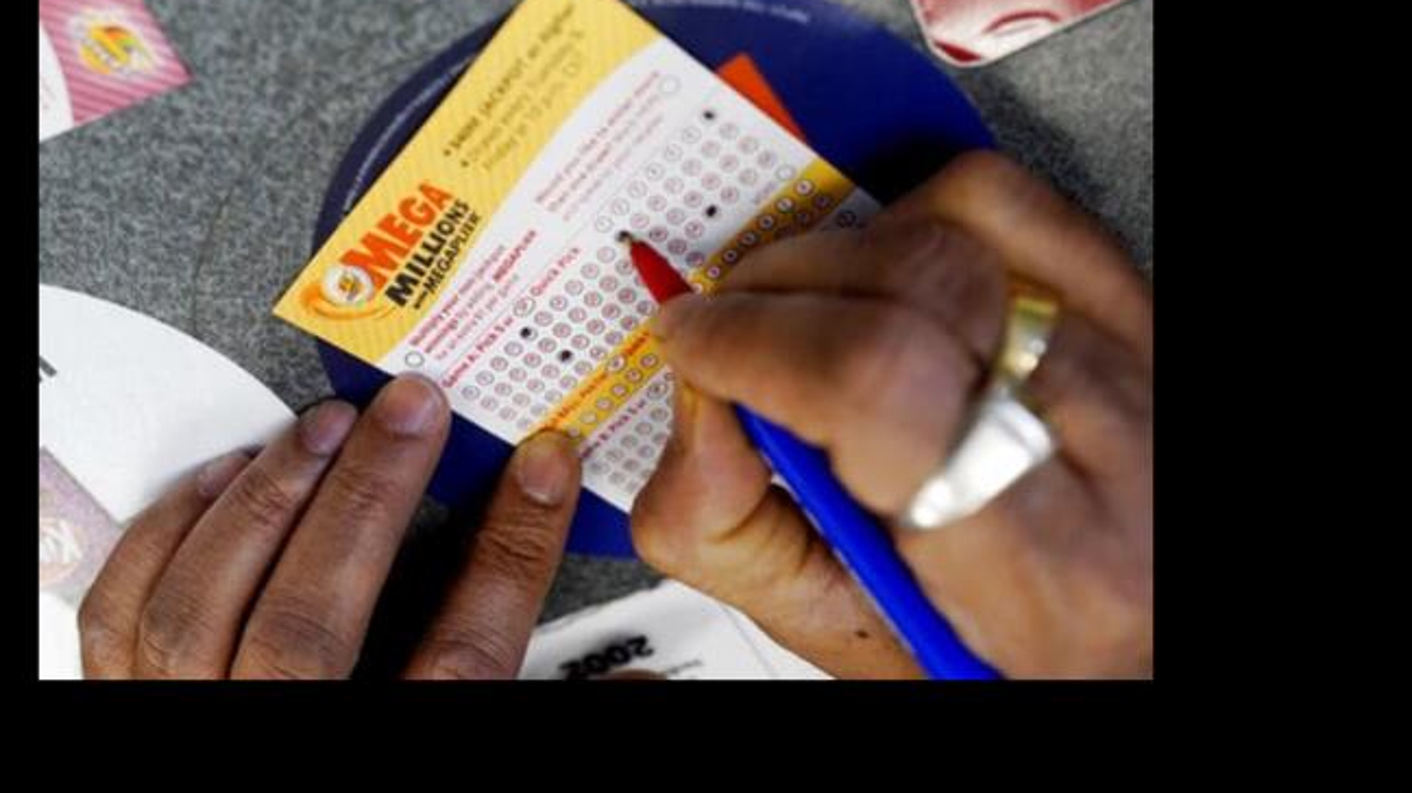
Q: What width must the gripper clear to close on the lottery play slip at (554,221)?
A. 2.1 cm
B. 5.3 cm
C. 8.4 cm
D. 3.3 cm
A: C
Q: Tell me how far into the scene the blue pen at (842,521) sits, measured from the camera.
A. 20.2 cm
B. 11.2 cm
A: A
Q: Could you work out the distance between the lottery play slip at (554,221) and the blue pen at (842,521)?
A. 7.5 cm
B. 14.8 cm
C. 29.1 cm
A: A
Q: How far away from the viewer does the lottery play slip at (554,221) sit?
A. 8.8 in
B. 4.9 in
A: A
